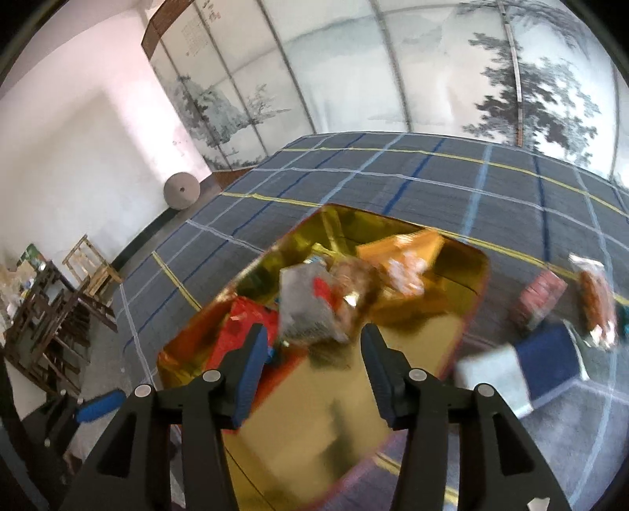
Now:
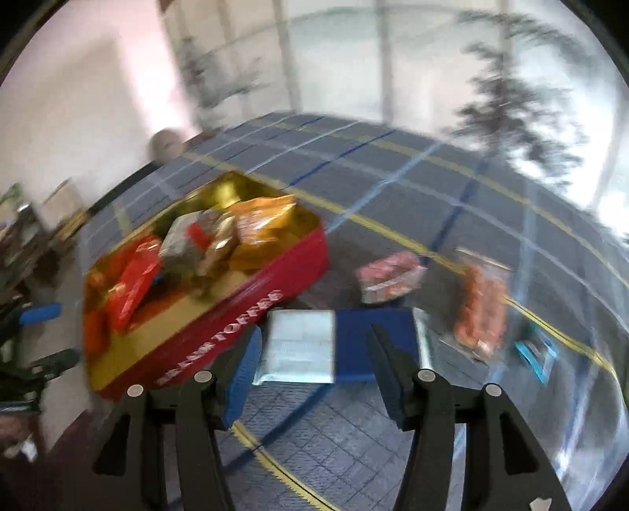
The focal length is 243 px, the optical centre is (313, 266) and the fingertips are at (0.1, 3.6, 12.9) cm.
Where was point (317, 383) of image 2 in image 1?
[522, 417]
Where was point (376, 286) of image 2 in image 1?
[540, 312]
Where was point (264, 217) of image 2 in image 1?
[418, 259]
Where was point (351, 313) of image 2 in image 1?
[527, 343]
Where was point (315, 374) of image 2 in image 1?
[519, 411]
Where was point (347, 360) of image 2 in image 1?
[536, 386]
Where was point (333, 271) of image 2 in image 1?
[483, 305]
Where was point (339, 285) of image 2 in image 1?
[494, 317]
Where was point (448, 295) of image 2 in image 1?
[573, 301]
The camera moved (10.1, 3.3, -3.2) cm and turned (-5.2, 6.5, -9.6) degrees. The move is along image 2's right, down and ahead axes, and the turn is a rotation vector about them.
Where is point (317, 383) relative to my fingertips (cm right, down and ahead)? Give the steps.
Match in image 1: (522, 417)
Lens distortion: too large to triangulate
Depth ≈ 15.2 cm
Right of the camera ≈ 0.3 cm
Down from the camera ≈ 8.0 cm
Offset = (right, down, depth) − fingertips = (0.3, 8.0, 15.2) − (0.1, 3.6, 12.9) = (0.2, 4.4, 2.3) cm
Between the fingers? no
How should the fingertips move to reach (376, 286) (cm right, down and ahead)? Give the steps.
Match in image 1: (540, 312)
Lens distortion: too large to triangulate
Depth ≈ 16.6 cm
Right of the camera = (x − centre x) × depth / focal length = (376 − 313) × 16.6 / 243 = 4.3 cm
Down from the camera = (y − centre y) × depth / focal length = (286 − 266) × 16.6 / 243 = 1.4 cm
Offset = (right, down, depth) − fingertips = (4.3, 1.4, 16.6) − (0.1, 3.6, 12.9) = (4.2, -2.2, 3.7) cm
Between the fingers? no
